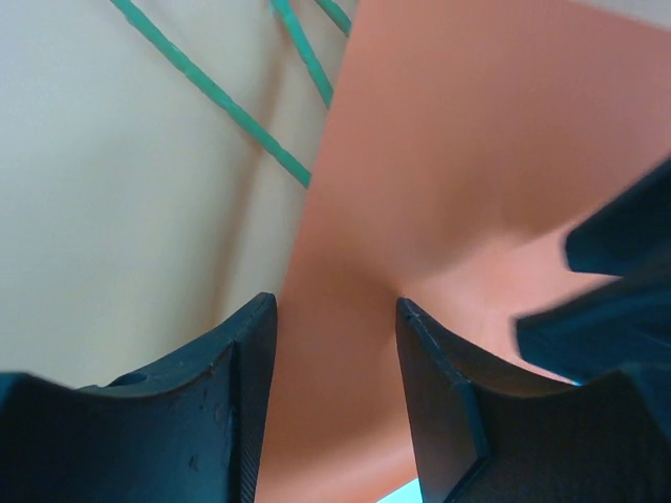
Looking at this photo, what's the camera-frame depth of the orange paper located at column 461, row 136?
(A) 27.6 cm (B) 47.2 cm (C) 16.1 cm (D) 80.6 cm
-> C
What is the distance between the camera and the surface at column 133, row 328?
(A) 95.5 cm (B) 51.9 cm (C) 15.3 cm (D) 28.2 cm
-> C
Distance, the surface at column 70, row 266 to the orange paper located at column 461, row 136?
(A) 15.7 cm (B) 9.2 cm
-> A
